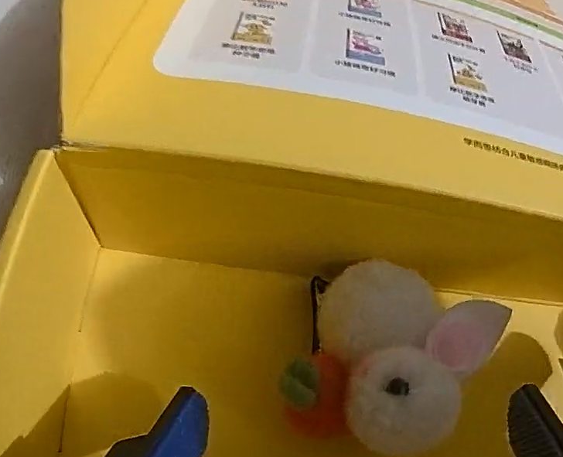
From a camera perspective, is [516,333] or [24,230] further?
[516,333]

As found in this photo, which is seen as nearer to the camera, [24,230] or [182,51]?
[24,230]

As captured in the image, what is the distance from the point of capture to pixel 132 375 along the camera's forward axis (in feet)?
0.46

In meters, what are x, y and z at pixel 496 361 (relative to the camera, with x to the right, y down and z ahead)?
(0.075, 0.046, 0.151)

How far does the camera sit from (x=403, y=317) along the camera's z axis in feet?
0.40

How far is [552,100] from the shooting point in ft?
0.50

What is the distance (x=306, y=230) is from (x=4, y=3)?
0.649 feet

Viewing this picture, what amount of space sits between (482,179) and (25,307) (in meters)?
0.12

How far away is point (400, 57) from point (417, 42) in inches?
0.59

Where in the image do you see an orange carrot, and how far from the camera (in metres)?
(320,397), 0.116 metres

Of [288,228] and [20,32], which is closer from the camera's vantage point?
[288,228]

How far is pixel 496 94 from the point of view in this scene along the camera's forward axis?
0.15 m

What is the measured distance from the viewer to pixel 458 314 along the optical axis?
123 mm

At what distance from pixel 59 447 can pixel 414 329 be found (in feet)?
0.37

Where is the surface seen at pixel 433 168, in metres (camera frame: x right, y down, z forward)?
(0.040, -0.017, 0.123)

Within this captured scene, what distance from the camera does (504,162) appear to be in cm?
12.9

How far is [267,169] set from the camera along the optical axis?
11.8cm

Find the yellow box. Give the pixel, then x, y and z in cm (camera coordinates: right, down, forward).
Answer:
[39, 321], at (-6.5, 2.3, 11.4)

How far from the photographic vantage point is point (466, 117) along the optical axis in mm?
137
